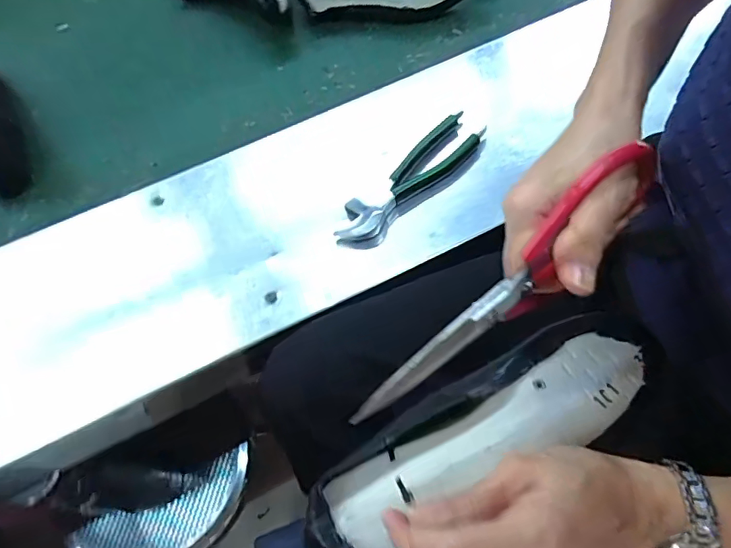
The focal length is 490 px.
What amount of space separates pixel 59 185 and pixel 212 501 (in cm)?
44.0

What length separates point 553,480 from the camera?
0.219 meters

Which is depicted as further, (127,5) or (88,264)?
(127,5)

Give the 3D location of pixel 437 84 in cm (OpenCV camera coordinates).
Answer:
(8.9, -22.4, 59.2)

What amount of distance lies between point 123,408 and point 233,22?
55.7 centimetres

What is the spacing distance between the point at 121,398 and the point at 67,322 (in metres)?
0.111

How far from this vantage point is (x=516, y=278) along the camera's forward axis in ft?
0.804

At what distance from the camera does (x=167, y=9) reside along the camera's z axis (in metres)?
0.769

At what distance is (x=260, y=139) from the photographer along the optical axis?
1.914 feet

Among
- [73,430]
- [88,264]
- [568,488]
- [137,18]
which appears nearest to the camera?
[568,488]

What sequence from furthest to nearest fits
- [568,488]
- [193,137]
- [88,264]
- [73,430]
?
[193,137] > [88,264] > [73,430] > [568,488]

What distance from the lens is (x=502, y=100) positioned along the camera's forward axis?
58.8cm

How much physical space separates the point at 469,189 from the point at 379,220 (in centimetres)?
10.0

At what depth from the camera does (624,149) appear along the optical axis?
23.3cm

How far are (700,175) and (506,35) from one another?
44.3cm

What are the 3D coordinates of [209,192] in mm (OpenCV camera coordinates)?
(-165, -87, 563)

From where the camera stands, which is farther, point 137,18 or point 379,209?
point 137,18

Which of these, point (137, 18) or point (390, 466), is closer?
point (390, 466)

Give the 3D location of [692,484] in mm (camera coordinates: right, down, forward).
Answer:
(167, 107, 230)

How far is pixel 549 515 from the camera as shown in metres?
0.202

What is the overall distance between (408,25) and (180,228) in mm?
410

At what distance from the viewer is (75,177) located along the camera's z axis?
62.9 centimetres

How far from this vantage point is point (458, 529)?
7.87 inches
